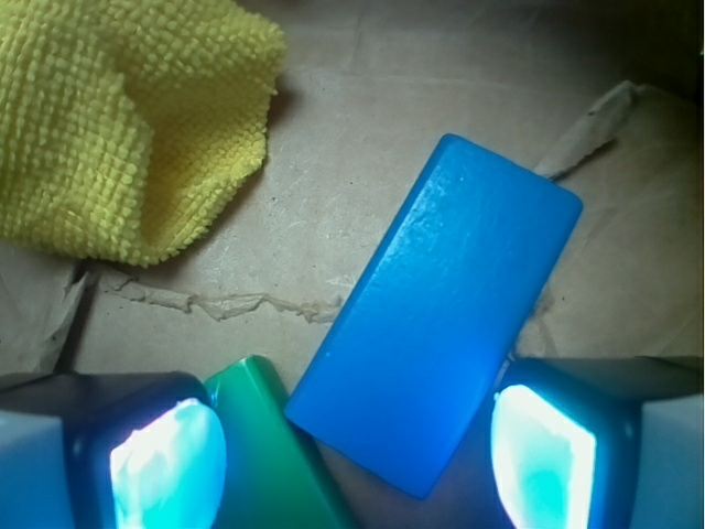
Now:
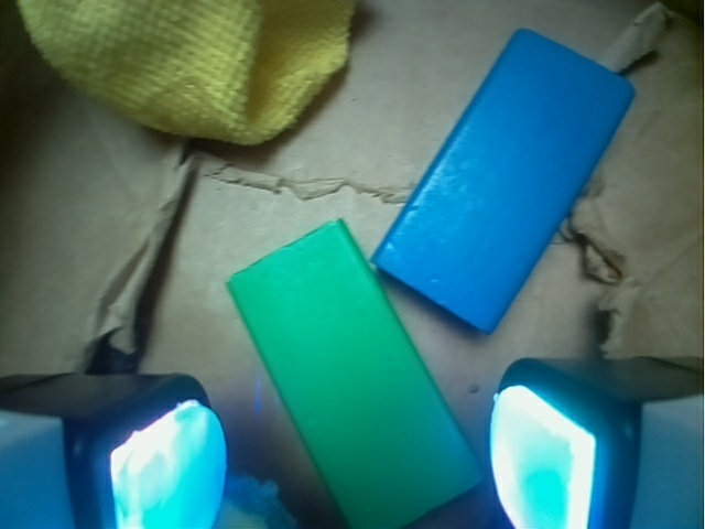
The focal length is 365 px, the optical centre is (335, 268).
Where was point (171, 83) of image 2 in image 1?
[47, 209]
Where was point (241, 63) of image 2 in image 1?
[129, 187]
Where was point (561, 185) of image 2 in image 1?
[500, 325]
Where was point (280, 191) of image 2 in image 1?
[191, 310]
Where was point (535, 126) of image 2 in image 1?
[471, 254]
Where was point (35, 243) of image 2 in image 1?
out of view
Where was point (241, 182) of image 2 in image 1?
[146, 300]
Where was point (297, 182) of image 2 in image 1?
[211, 299]
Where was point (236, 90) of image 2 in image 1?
[125, 217]
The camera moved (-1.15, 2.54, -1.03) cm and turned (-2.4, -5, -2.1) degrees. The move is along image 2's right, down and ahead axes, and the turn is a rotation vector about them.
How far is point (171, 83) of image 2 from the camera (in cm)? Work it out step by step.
In image 1: (47, 209)
Lens distortion: too large to triangulate
Estimated depth ≈ 7.8 cm
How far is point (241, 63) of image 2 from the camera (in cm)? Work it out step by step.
In image 1: (129, 187)
Lens distortion: too large to triangulate
Estimated depth ≈ 7.8 cm
